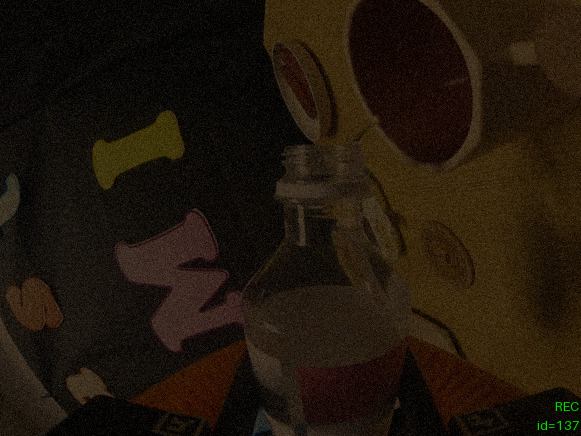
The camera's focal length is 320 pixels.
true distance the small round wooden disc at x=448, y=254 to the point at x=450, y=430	31.8 centimeters.
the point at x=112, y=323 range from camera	77.5 centimeters.
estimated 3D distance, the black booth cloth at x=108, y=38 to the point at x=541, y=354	126.6 centimeters.
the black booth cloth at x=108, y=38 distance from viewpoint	73.2 centimeters.
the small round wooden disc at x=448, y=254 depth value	34.9 centimeters.
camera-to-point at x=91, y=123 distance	83.3 centimeters.
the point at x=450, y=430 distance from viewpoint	6.6 centimeters.
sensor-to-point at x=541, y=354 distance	22.9 centimeters.
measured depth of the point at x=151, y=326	77.5 centimeters.
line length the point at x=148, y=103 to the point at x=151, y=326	71.9 centimeters.
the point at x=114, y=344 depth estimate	76.9 centimeters.
